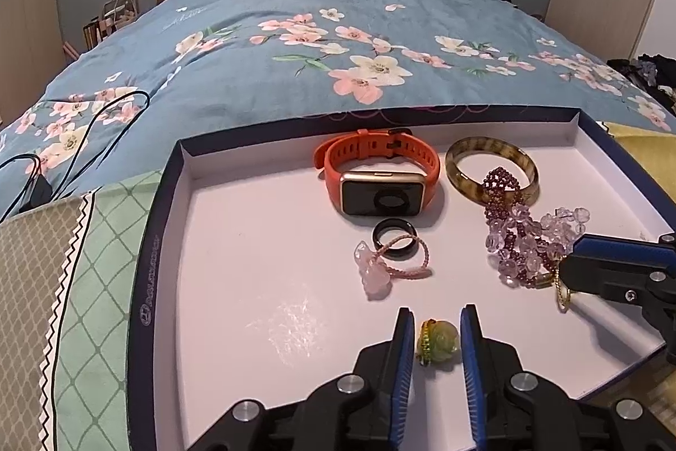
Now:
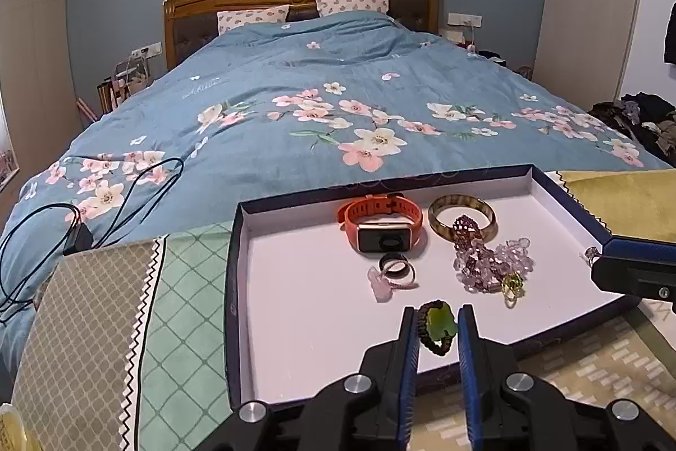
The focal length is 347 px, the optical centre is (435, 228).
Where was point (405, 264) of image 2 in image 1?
[412, 239]
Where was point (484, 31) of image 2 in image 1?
out of view
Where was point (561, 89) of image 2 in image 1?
[578, 39]
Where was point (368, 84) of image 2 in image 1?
[371, 13]
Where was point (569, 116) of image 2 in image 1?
[591, 66]
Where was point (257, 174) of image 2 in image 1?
[229, 105]
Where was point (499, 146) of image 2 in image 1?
[520, 87]
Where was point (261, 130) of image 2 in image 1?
[240, 55]
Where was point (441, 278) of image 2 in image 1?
[463, 263]
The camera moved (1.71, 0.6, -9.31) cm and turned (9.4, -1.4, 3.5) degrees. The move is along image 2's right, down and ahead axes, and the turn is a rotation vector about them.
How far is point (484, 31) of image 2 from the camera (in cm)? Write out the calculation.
Match in image 1: out of view, so can't triangulate
Depth ~ 223.5 cm
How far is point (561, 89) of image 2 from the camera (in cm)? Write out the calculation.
Match in image 1: (578, 39)
Lens distortion: too large to triangulate
Depth ~ 228.3 cm
